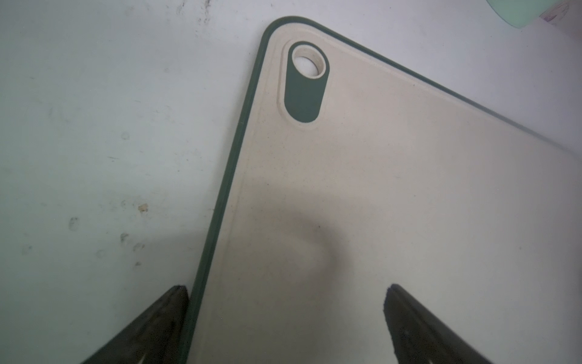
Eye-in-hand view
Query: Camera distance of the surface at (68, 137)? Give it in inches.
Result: 3.6 inches
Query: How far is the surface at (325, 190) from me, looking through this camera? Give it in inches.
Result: 4.7 inches
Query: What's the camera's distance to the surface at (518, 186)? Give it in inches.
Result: 6.9 inches
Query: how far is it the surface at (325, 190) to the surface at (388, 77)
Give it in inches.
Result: 4.1 inches
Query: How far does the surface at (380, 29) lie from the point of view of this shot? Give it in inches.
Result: 7.0 inches
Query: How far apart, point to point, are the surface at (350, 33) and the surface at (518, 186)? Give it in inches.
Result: 7.4 inches
